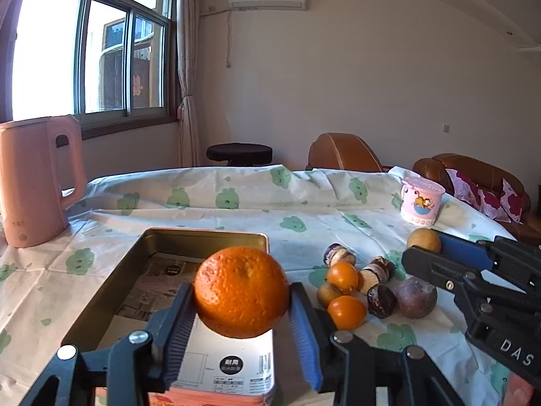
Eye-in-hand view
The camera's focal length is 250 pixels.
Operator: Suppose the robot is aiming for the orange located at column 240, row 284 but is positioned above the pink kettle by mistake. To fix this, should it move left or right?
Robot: Right.
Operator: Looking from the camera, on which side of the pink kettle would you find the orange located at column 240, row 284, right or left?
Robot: Right.
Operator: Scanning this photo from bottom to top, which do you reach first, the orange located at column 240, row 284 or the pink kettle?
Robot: The orange.
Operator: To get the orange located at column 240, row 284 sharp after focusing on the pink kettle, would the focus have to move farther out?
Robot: No.
